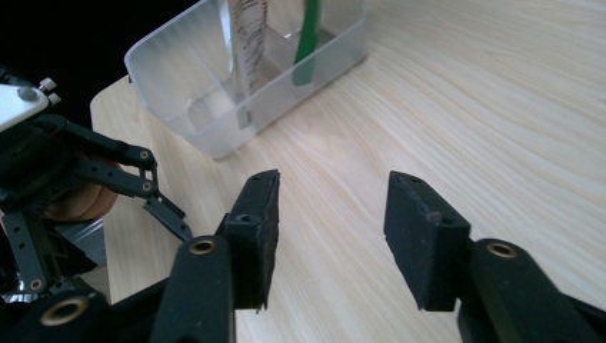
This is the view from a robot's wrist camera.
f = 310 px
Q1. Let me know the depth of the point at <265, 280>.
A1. 0.078 metres

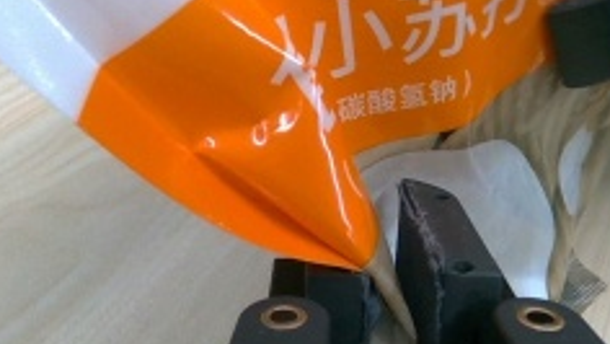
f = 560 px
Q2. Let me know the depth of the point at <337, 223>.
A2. 0.078 metres

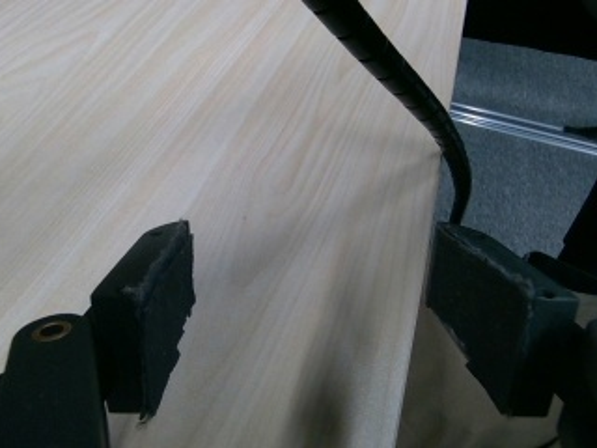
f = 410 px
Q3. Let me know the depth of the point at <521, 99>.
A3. 1.295 metres

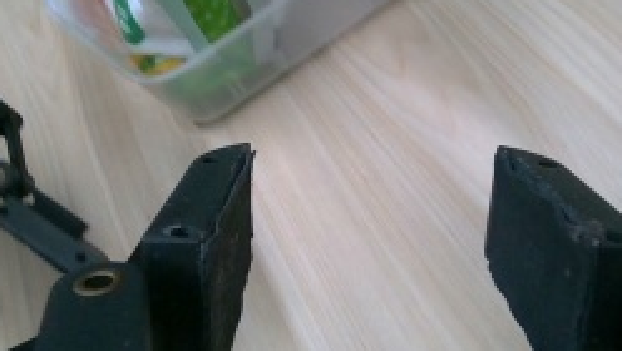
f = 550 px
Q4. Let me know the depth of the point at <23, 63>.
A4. 0.357 metres

